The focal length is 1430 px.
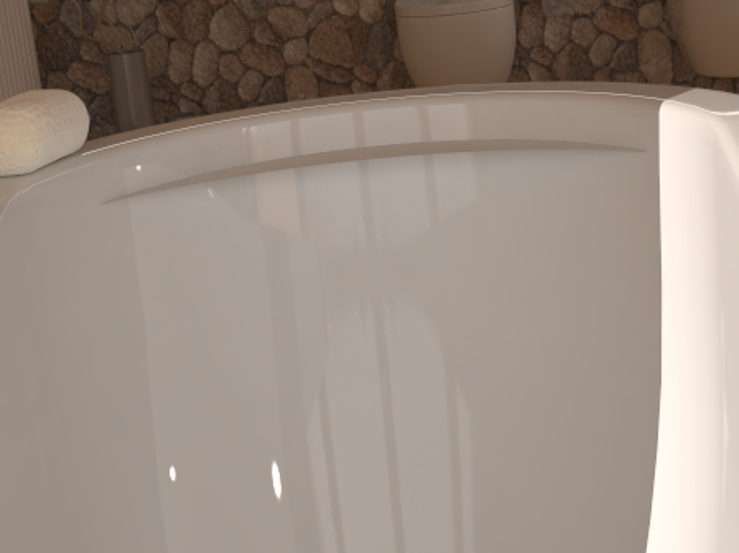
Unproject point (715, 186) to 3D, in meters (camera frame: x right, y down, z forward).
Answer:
(0.34, -0.09, 1.39)

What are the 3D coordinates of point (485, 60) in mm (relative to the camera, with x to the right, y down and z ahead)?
(356, -659, 4338)

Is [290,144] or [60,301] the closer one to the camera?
[60,301]

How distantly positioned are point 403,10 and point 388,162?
106 inches

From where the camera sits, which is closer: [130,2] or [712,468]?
[712,468]

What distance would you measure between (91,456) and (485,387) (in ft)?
1.52

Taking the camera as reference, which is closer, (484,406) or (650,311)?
(650,311)

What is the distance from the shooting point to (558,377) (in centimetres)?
166

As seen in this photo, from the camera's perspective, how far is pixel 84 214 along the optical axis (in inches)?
61.2

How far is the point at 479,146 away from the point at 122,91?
2.98 m

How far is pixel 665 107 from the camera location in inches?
58.6

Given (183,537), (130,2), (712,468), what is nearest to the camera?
(712,468)

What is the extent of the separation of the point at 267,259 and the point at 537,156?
340mm

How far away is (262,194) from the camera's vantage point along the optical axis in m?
1.69

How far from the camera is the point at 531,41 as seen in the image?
4745 mm

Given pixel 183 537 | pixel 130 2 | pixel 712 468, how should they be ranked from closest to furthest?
pixel 712 468
pixel 183 537
pixel 130 2

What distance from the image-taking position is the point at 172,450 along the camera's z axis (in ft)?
5.39

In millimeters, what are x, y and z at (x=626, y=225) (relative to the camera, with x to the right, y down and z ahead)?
(282, -56, 1568)

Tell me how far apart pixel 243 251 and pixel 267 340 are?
0.36ft

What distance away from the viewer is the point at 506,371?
5.56 feet

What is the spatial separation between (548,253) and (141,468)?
517mm

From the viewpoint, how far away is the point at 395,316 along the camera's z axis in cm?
173

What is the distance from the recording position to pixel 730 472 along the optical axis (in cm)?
140
